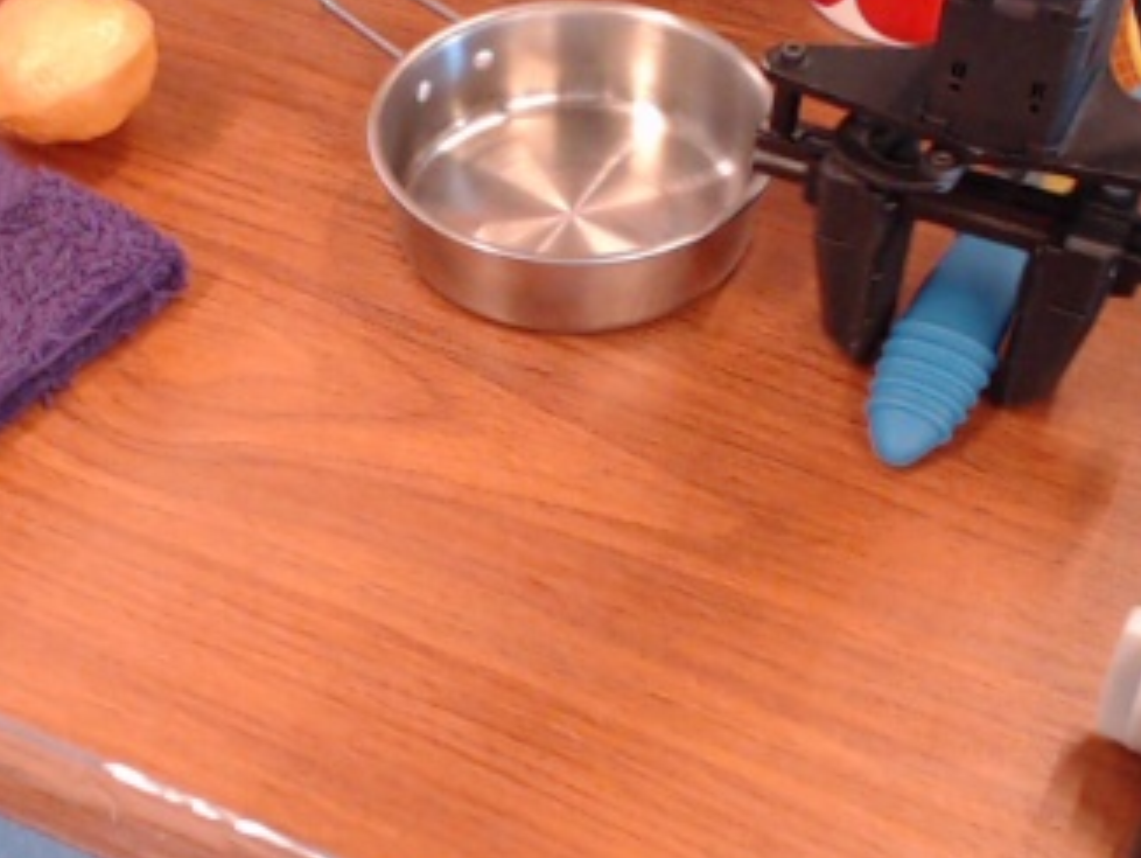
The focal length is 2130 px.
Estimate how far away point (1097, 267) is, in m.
0.438
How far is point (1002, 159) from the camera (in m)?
0.434
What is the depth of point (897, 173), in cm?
45.9
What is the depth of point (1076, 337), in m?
0.452
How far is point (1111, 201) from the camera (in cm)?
44.0
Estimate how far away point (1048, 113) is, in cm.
42.5
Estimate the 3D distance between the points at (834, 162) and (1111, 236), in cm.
5.9
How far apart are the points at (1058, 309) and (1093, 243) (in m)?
0.018
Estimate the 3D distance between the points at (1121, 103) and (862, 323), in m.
0.074
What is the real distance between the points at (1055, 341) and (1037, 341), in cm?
0.4
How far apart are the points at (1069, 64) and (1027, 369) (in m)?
0.076
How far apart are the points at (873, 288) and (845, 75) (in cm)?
5.2
